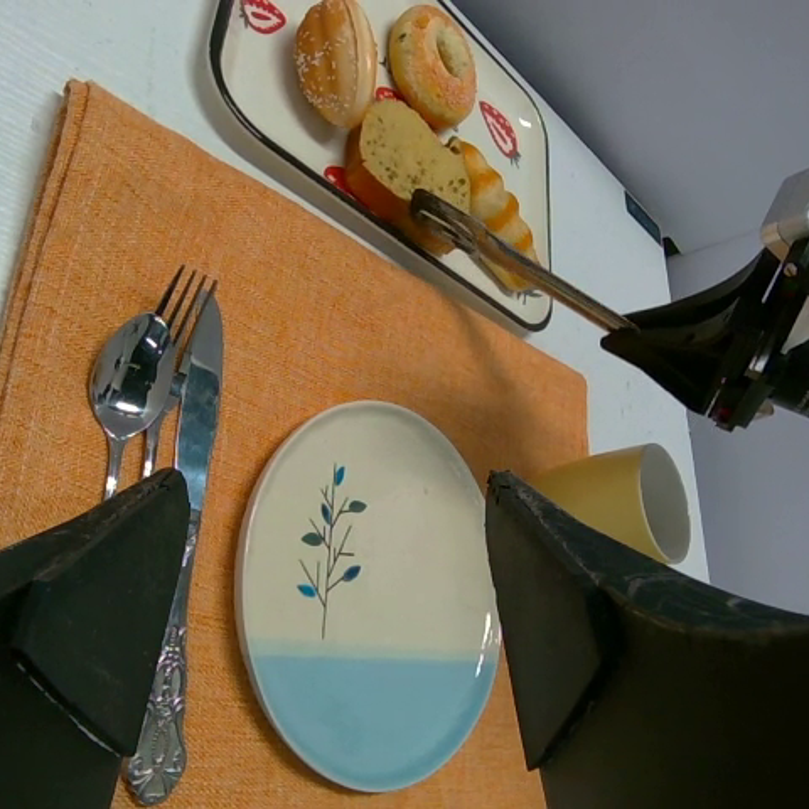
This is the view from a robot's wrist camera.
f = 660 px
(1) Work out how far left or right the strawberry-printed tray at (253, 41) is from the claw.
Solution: Something like 2.5 inches to the left.
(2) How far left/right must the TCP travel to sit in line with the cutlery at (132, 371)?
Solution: Roughly 3.6 inches to the left.
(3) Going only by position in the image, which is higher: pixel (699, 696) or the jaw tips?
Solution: The jaw tips are higher in the image.
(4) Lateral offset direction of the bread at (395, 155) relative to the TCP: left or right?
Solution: Confirmed: right.
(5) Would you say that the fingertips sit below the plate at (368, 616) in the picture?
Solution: No.
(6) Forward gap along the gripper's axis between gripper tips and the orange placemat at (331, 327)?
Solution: Still 8.0 inches.
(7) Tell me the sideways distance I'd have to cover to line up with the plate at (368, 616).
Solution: Probably 0.4 inches to the right.
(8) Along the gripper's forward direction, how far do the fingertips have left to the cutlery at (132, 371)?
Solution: About 4.2 inches.
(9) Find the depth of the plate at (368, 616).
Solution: The plate at (368, 616) sits about 14.2 inches away.
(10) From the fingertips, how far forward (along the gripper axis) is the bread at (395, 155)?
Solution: About 13.1 inches, forward only.
